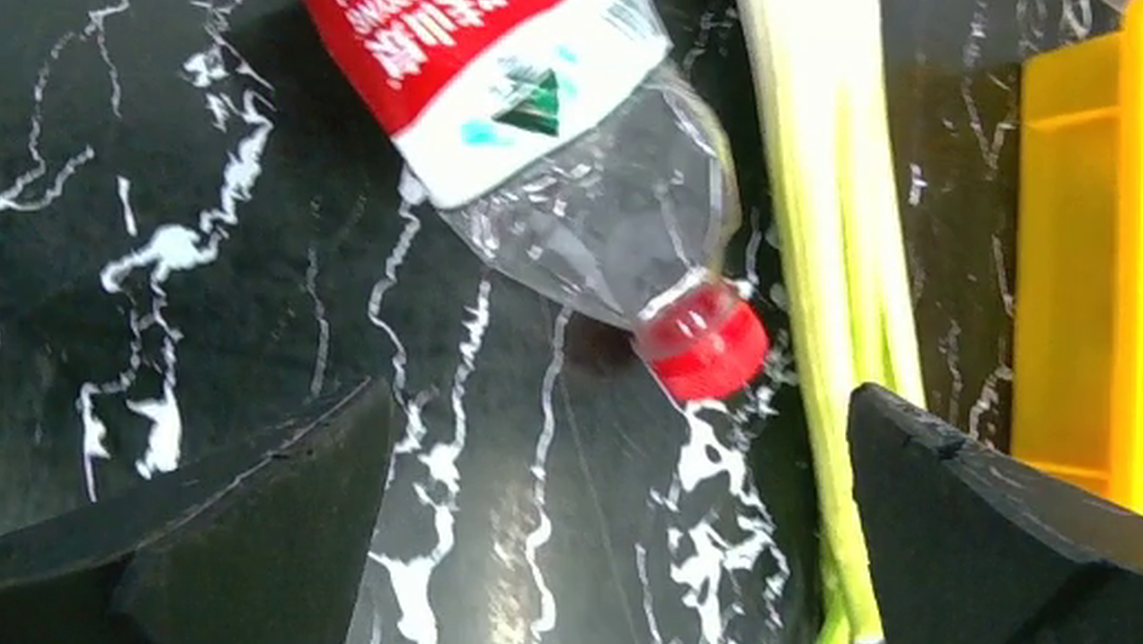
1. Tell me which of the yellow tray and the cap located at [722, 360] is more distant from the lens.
yellow tray
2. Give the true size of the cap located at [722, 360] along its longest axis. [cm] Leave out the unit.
3.0
